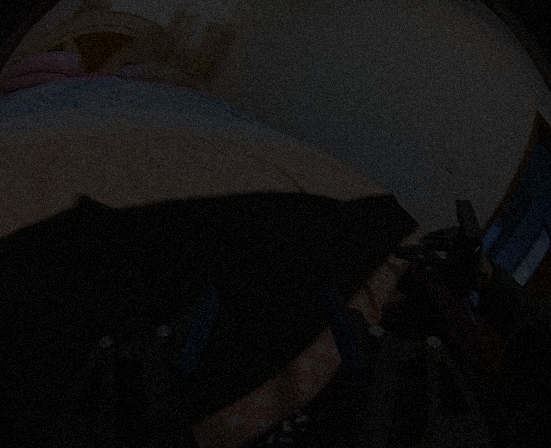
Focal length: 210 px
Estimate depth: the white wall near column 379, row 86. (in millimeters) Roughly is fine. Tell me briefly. It's roughly 1050 millimeters from the lens.
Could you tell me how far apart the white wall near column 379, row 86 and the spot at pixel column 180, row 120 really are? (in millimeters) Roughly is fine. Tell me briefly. roughly 1390 millimeters
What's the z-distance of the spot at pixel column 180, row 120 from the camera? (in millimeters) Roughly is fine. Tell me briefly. Looks like 439 millimeters.
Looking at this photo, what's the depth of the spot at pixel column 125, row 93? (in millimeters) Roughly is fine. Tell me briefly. 499 millimeters, roughly.
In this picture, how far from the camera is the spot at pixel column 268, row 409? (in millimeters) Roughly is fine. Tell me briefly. Depth: 105 millimeters.
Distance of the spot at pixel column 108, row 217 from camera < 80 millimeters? no
